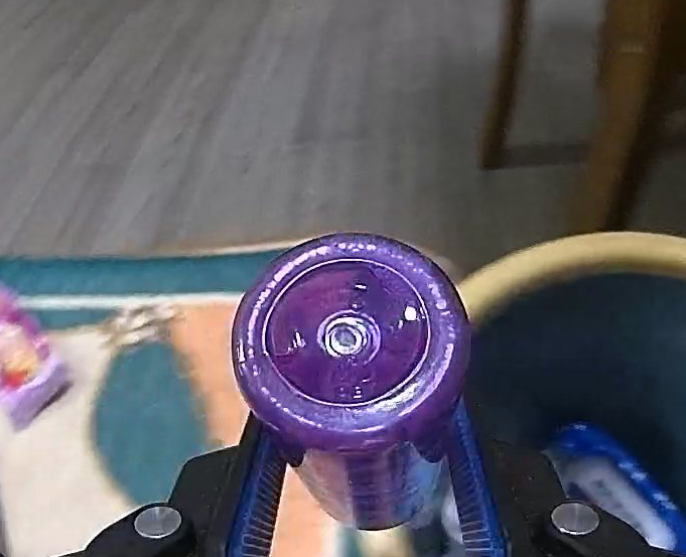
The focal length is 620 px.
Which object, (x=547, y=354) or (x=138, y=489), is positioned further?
(x=547, y=354)

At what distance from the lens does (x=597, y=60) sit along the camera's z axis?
2.877 feet

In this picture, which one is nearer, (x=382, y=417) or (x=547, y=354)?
(x=382, y=417)

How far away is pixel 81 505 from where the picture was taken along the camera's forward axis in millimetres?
287

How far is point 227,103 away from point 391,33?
0.322 m

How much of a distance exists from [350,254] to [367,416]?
2.6 centimetres

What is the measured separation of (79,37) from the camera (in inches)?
48.88

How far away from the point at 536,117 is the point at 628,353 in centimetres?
55.7

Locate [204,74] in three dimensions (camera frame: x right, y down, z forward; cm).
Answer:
(-24.4, -35.4, 102.4)

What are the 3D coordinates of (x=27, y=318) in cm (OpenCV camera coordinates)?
(-19.2, 2.6, 34.2)

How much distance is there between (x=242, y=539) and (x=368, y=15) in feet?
3.749

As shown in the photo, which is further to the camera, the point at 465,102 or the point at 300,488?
the point at 465,102

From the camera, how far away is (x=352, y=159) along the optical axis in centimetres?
81.2

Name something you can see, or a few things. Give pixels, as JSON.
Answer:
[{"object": "purple bottle", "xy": [355, 353]}]

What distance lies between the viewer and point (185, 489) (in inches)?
3.66

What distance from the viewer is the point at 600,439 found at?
0.392 metres

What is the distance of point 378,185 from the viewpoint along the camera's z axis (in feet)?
2.532

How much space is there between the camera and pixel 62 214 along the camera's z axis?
821 mm
